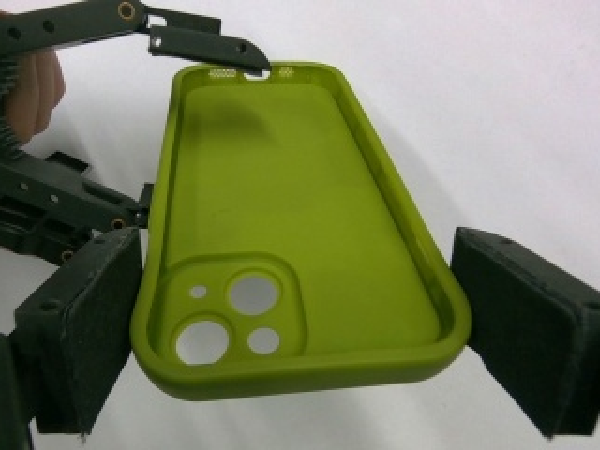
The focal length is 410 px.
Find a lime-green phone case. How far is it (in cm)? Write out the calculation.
Position in the image: (297, 274)
Edges: (150, 234), (423, 223)
Size in the image = sqrt((423 - 150)^2 + (234 - 223)^2) = 273 px
Real size ≈ 6.7 cm
Depth = focal length * real size / size in the image = 410 * 6.7 / 273 = 10.1 cm
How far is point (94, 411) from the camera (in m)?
0.069
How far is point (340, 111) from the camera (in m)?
0.178
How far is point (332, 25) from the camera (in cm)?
28.6
